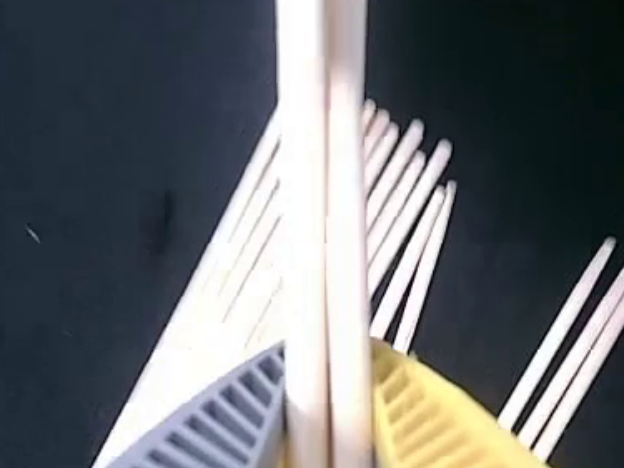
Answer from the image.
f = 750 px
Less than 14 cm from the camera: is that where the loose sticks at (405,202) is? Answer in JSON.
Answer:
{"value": false}
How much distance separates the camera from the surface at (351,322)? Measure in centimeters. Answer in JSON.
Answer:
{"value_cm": 11.6}
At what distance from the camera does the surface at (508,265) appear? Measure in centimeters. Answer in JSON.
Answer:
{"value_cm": 27.5}
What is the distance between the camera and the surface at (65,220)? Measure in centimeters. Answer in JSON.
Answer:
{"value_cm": 29.5}
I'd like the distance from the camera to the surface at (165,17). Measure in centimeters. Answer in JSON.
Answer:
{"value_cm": 31.1}
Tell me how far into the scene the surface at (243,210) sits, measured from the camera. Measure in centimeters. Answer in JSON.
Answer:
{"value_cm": 28.9}
